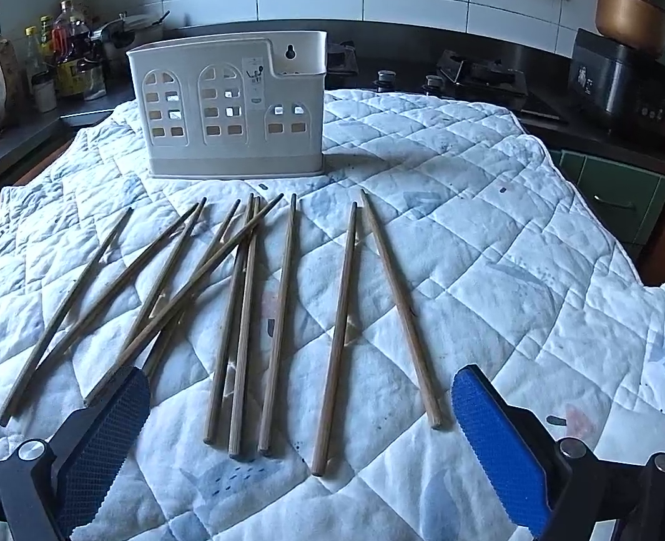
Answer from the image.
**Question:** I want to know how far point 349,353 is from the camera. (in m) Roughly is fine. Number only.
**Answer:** 0.22

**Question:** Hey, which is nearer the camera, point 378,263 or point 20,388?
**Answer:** point 20,388

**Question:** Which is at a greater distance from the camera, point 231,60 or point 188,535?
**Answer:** point 231,60

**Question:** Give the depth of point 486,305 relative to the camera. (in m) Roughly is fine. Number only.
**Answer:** 0.25

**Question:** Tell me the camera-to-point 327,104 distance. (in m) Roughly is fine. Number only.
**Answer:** 0.57

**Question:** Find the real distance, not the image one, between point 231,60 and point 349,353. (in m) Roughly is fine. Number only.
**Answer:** 0.27

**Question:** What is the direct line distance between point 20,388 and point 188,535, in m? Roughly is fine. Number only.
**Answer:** 0.14

